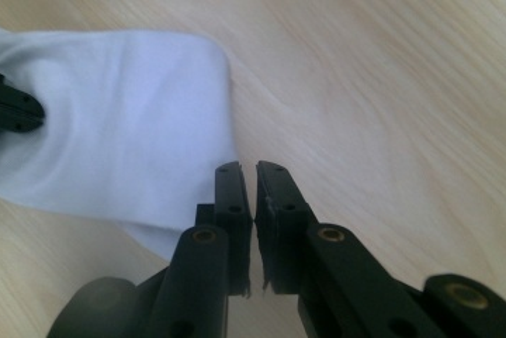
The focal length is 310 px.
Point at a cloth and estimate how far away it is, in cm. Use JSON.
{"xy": [128, 106], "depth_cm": 14.5}
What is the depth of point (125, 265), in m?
0.16
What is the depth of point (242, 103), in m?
0.15
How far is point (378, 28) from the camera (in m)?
0.15
